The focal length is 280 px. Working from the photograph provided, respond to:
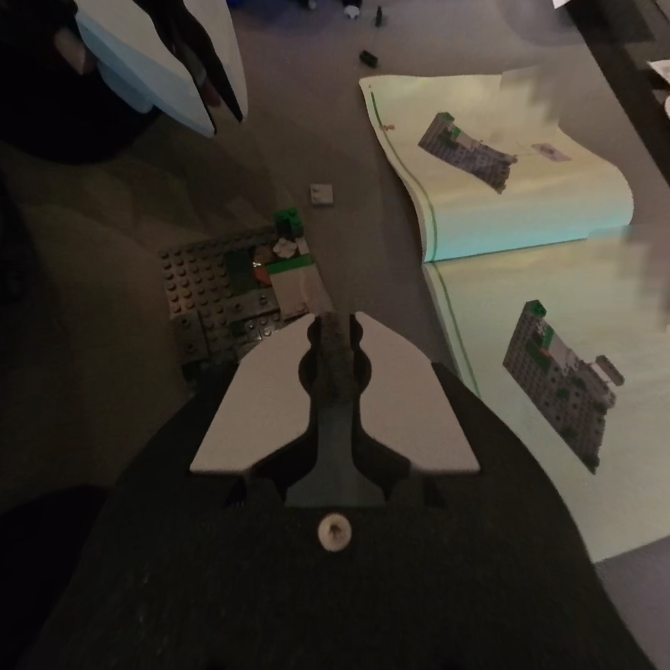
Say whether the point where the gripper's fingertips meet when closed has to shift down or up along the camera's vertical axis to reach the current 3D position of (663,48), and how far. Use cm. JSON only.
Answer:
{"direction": "up", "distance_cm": 31.7}

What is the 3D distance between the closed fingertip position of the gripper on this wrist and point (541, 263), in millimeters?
176

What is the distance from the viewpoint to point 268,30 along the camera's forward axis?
26.4 cm

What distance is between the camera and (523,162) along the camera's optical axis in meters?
0.223

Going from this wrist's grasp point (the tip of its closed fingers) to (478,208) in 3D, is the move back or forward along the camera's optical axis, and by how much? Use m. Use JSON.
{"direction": "forward", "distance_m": 0.053}

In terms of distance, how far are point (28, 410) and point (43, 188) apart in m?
0.152

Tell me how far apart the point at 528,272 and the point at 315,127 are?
206mm

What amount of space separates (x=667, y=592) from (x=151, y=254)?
0.370 metres

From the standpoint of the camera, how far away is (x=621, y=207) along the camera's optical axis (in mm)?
217

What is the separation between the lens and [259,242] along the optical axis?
7.70 inches

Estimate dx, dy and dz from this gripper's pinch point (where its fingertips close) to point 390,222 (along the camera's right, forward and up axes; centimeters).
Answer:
(4.2, 7.0, 7.7)

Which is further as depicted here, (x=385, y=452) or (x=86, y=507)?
(x=86, y=507)

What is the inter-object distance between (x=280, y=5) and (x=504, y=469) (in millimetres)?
423

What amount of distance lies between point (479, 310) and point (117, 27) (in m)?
0.233

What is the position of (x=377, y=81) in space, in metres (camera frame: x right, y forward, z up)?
(0.038, 0.251, 0.227)

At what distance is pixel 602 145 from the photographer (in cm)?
26.2

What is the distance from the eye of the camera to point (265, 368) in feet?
0.305

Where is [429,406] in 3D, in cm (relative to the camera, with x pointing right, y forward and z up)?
(2.6, 7.9, -2.0)

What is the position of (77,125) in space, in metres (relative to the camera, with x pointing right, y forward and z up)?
(-0.183, 0.199, 0.148)

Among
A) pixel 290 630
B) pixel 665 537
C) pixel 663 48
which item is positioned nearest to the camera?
pixel 290 630

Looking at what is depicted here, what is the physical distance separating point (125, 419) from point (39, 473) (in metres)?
0.045

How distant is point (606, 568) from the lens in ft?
0.521

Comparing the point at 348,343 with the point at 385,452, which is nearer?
the point at 385,452

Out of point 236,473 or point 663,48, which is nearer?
point 236,473

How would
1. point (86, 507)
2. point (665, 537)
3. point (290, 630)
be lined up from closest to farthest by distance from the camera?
point (290, 630)
point (86, 507)
point (665, 537)

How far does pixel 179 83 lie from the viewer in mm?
127

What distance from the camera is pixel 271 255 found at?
193 millimetres
